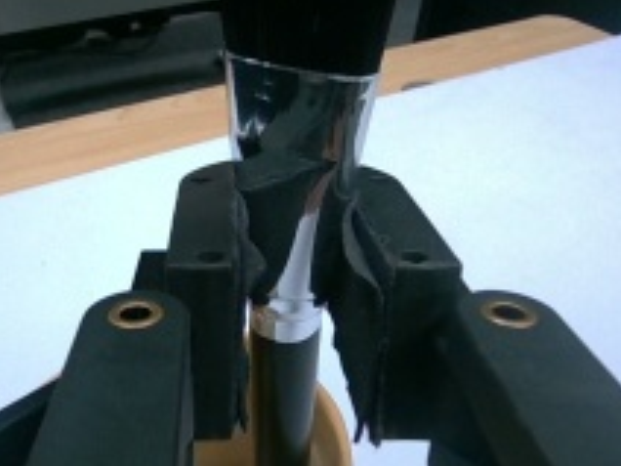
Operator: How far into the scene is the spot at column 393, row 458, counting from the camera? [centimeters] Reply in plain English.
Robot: The z-distance from the camera to the spot at column 393, row 458 is 22.9 centimetres.
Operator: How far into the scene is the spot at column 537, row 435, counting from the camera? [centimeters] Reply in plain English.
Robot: The z-distance from the camera to the spot at column 537, row 435 is 6.0 centimetres.
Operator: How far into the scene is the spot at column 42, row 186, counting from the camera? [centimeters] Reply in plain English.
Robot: The z-distance from the camera to the spot at column 42, row 186 is 33.5 centimetres.
